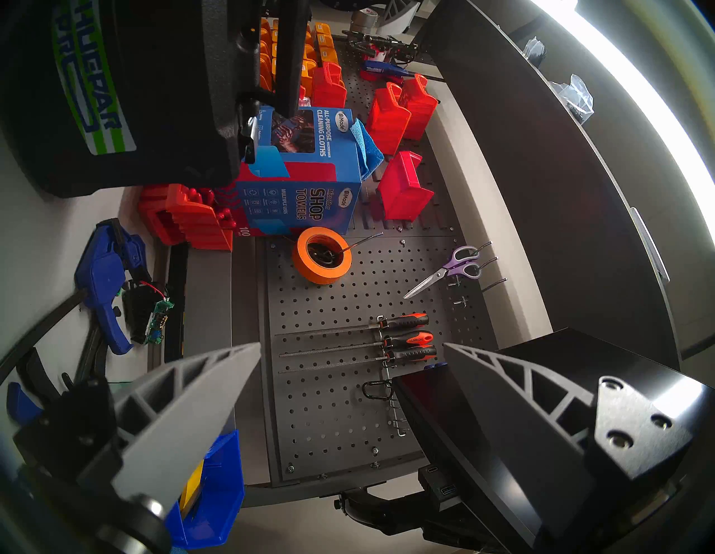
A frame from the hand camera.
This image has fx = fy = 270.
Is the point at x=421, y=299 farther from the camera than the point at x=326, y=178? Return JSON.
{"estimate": true}
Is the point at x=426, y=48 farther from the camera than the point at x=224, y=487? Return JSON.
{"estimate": true}
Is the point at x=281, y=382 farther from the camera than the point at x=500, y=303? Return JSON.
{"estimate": false}
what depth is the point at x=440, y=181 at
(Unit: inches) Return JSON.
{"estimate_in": 30}
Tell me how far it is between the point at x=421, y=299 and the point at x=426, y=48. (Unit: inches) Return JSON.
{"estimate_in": 44}
